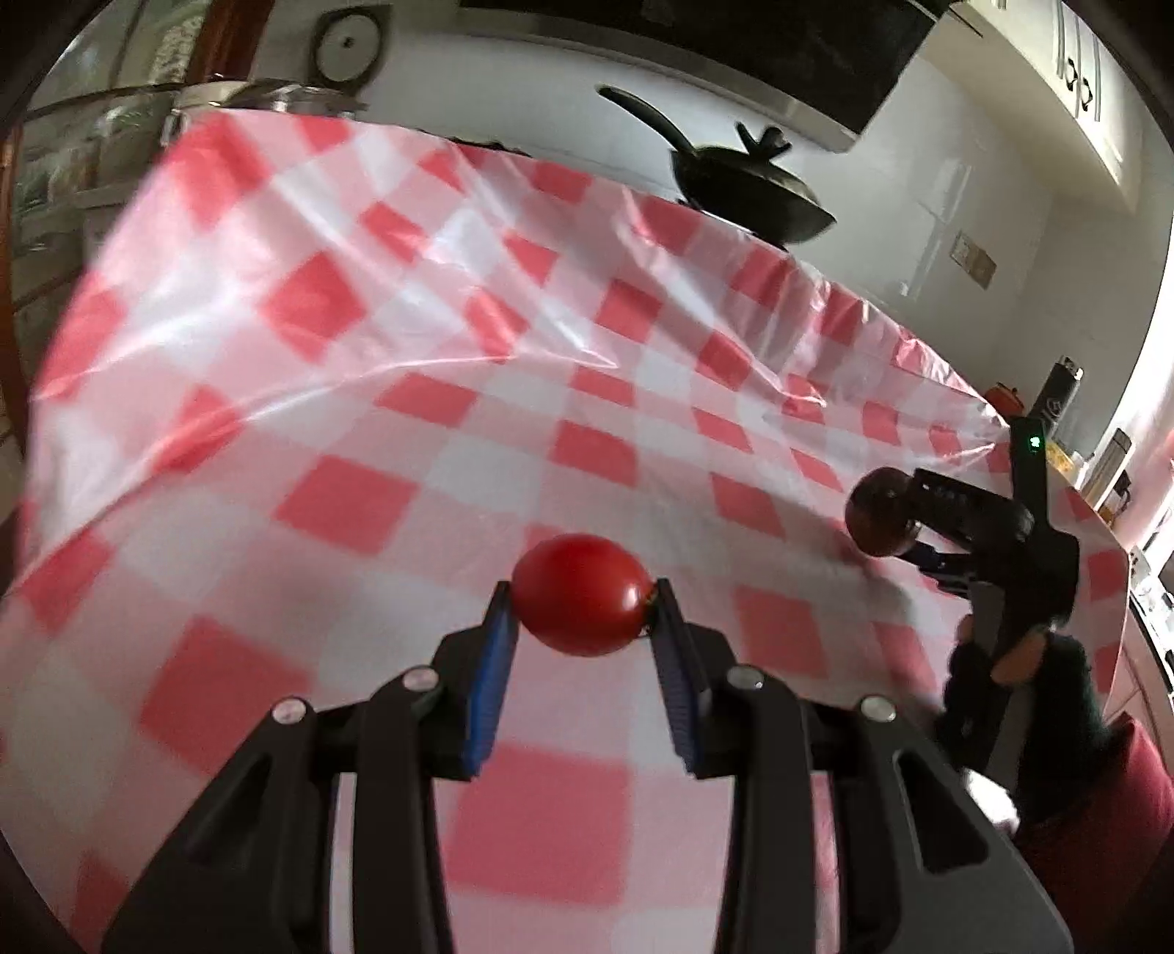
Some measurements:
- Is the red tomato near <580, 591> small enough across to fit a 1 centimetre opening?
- No
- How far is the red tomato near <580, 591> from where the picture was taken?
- 105 millimetres
